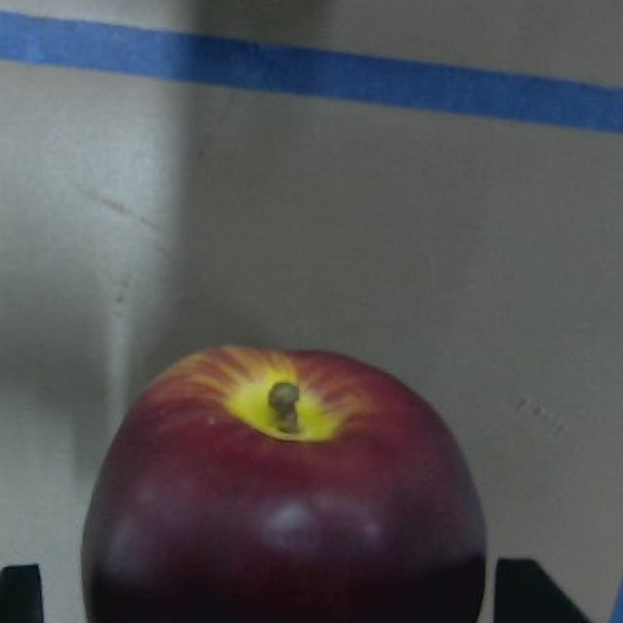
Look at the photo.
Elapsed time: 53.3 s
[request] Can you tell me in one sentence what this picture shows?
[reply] A dark red apple with a yellow patch around its stem is on a plain grayish surface marked with blue tape, with dark gripper tips at the bottom edges.
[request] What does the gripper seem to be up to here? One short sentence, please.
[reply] It seems to be lining up to grasp the apple, or already holding it.
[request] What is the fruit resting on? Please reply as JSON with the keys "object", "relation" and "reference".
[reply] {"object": "apple", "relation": "on", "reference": "grayish surface"}
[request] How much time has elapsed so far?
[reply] 53.3 seconds
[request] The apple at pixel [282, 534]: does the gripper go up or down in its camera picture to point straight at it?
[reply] up
